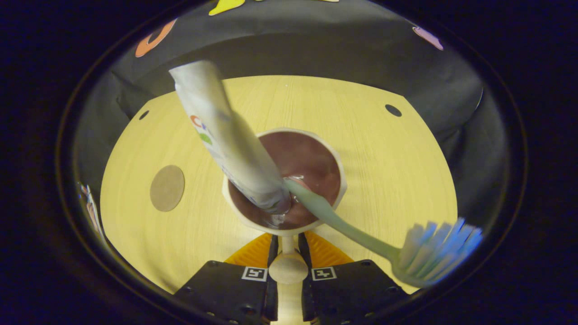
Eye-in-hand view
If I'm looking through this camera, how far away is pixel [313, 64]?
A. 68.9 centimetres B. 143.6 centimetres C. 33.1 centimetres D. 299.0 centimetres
C. 33.1 centimetres
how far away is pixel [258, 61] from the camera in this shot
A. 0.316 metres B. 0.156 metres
A. 0.316 metres
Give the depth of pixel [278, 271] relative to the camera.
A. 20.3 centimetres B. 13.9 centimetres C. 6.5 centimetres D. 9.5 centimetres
C. 6.5 centimetres
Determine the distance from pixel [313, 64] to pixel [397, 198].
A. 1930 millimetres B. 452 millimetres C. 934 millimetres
B. 452 millimetres
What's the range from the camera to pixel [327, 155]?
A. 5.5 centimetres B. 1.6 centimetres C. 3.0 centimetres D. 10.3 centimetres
D. 10.3 centimetres
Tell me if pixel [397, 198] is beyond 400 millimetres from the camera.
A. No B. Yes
A. No
